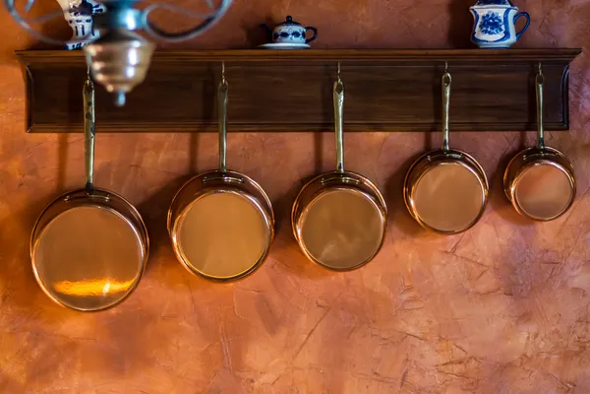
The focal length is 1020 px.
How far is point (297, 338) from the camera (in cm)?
171.0
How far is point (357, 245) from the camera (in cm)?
166.2
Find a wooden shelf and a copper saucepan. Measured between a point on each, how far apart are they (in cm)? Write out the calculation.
Wooden shelf: pixel (308, 89), depth ≈ 165.9 cm
Copper saucepan: pixel (89, 240), depth ≈ 163.1 cm
Offset across the image ≈ 42.7 cm
Depth offset = 165.9 − 163.1 = 2.8 cm
Straight-line distance = √(offset across the image² + depth offset²) = √(42.7² + 2.8²) = 42.8 cm
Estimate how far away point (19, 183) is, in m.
1.671
